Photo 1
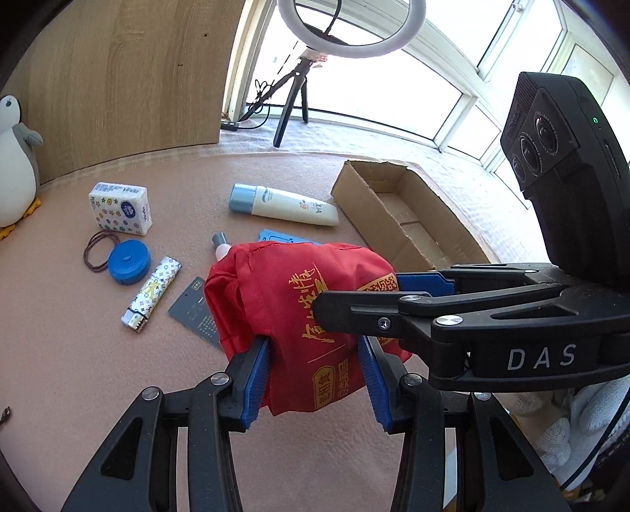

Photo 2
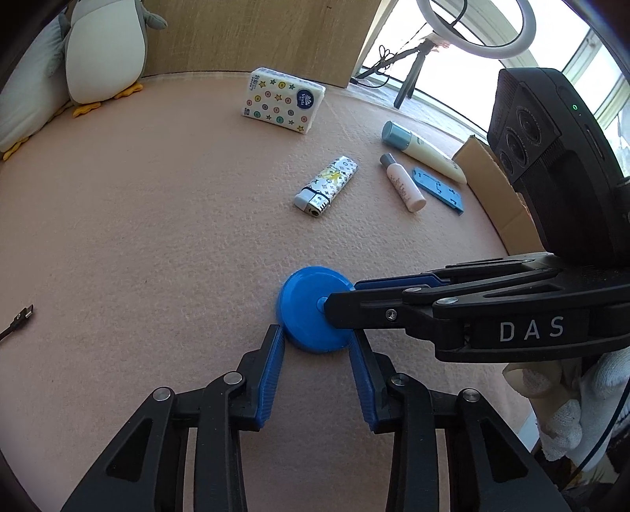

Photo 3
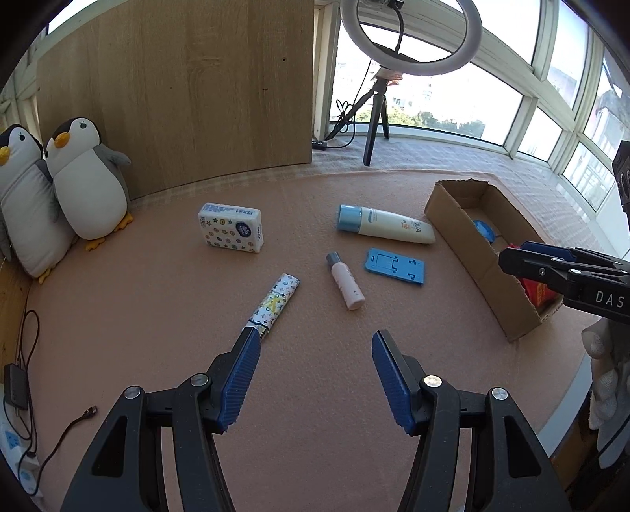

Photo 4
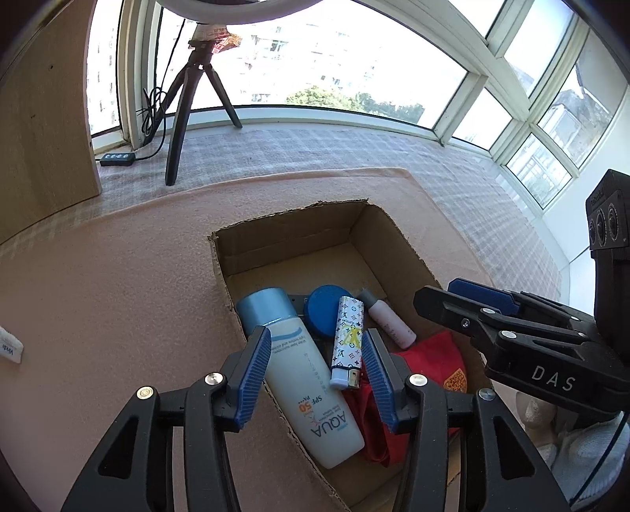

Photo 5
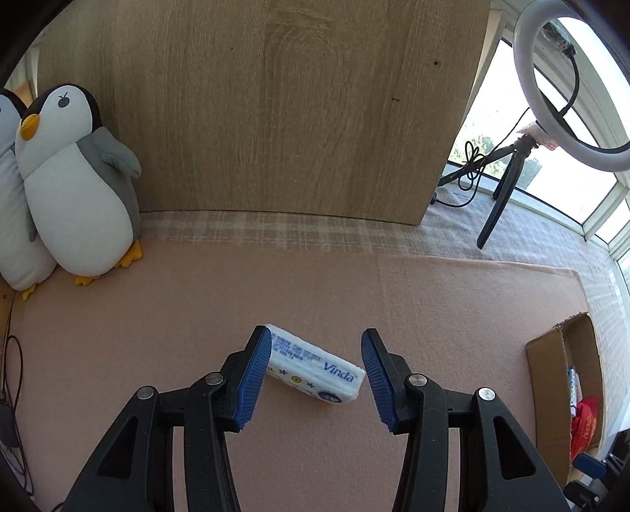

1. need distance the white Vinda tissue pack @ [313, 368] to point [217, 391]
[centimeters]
8.2 cm
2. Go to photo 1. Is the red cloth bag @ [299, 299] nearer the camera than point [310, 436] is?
yes
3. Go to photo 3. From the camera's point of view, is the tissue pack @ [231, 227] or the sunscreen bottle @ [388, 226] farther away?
the sunscreen bottle
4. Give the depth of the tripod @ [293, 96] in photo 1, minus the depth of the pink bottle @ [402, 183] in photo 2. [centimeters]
16.5 cm
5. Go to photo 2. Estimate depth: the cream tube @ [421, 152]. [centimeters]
26.4 cm
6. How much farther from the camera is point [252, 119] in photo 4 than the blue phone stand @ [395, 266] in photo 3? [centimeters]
9.8 cm
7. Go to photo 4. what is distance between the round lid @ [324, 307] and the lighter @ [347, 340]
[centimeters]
4.0 cm
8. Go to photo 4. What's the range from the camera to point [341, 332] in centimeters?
17.9 cm
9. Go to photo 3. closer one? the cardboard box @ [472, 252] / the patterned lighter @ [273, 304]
the patterned lighter
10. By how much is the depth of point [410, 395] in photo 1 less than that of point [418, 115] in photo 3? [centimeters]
51.2 cm
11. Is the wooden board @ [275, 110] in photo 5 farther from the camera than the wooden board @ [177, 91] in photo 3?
no
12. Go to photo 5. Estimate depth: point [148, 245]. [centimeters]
22.8 cm
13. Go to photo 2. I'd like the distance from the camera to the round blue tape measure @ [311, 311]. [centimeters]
12.1 cm
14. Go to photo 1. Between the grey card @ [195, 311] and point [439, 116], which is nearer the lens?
the grey card @ [195, 311]
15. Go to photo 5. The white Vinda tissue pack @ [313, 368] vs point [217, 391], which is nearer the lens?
point [217, 391]
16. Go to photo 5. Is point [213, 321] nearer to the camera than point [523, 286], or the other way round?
point [213, 321]
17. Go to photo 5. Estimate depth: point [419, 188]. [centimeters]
26.0 cm
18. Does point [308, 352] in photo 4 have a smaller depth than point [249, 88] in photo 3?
yes
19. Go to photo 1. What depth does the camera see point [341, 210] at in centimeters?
35.4 cm
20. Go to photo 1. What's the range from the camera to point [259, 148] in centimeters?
39.8 cm
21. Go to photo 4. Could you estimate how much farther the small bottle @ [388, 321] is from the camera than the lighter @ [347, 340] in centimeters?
4.2 cm
